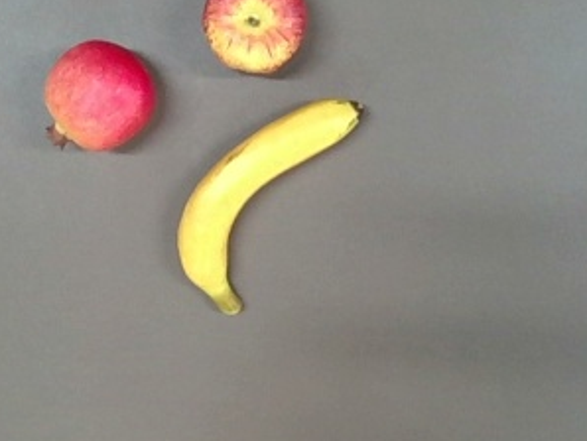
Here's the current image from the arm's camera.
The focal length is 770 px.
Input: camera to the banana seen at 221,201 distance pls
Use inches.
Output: It's roughly 22.7 inches from the lens.
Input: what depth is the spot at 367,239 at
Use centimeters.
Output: Roughly 62.2 centimeters from the viewpoint.
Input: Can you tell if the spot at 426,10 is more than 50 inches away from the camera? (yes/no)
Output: No.
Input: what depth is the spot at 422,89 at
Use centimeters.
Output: I'd estimate 60.6 centimeters.
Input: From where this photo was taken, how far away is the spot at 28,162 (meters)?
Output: Roughly 0.605 meters from the viewpoint.
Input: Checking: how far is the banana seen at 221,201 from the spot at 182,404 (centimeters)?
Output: ~18.6 centimeters
